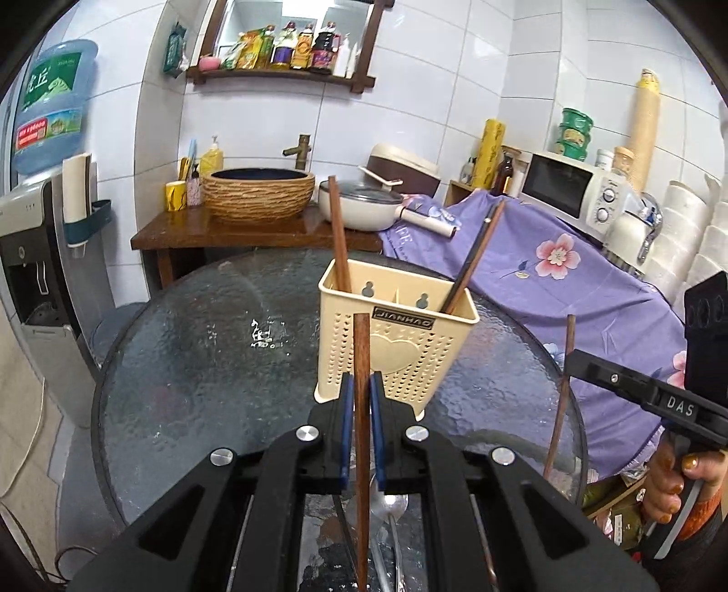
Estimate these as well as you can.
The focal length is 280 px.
**I want to know how far the woven basin located at x=256, y=194 is from the camera. I need it in centimetres. Roughly is fine. Don't use digits.**
seventy centimetres

**If you measured from the camera, would the cream perforated utensil holder located at x=401, y=345 or the microwave located at x=573, y=191 be closer?**
the cream perforated utensil holder

**So which is further, the brown wooden chopstick located at x=361, y=345 or the white pan located at x=359, y=205?**
the white pan

